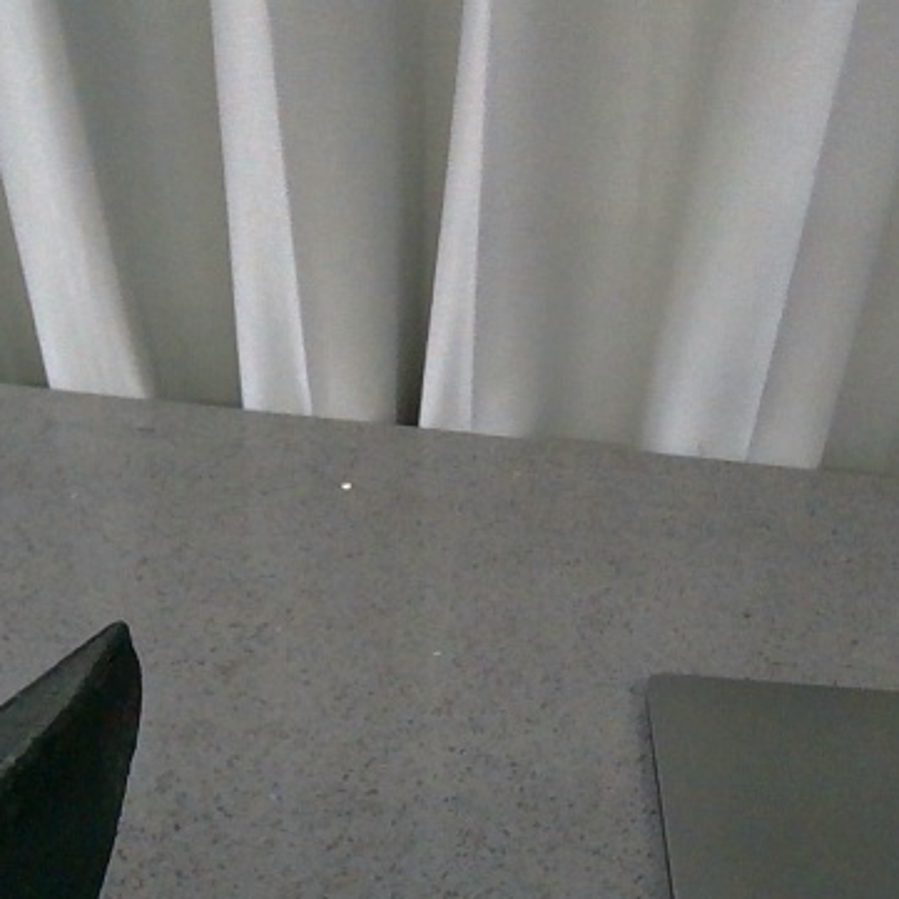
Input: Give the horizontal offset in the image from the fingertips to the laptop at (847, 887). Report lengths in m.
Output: right: 0.147 metres
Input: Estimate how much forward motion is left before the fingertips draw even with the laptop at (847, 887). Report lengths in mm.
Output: 172 millimetres
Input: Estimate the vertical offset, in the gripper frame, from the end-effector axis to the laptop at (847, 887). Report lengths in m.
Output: down: 0.271 metres
